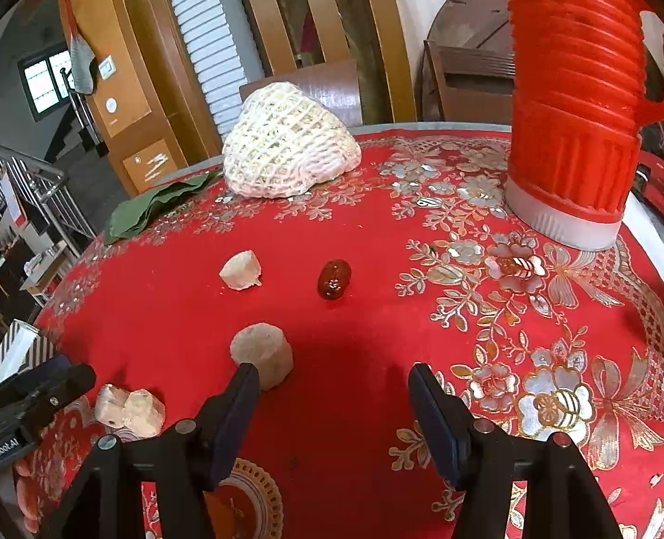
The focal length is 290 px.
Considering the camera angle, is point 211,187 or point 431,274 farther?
point 211,187

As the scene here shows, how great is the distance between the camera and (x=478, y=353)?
134mm

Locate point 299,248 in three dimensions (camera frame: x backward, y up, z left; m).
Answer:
(-0.233, 0.017, 0.027)

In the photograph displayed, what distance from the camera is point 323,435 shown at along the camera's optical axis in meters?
0.121

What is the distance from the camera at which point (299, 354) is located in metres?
0.159

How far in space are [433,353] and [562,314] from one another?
0.092m

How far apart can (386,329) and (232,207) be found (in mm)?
248

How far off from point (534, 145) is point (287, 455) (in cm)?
26.3

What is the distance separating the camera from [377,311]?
6.70 inches

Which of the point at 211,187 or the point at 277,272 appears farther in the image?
the point at 211,187

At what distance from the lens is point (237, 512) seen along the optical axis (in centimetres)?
9.5

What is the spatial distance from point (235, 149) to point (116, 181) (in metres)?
2.899

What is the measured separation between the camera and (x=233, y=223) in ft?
0.964

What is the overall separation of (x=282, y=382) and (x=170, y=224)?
1.002ft

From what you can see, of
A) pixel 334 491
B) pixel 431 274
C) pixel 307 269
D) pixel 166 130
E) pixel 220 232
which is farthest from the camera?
pixel 166 130

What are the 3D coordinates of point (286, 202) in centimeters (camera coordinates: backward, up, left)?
(-30.0, 7.3, 4.9)

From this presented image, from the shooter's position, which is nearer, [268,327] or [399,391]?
[399,391]

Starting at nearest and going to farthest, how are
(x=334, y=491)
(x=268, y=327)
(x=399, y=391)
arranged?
(x=334, y=491) < (x=399, y=391) < (x=268, y=327)

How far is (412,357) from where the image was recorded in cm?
14.2

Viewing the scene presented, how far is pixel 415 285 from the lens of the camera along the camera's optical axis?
0.586 feet

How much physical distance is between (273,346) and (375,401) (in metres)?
0.059

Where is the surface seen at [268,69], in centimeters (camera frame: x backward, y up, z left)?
(-88.2, 77.0, 23.6)

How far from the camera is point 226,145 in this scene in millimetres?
297
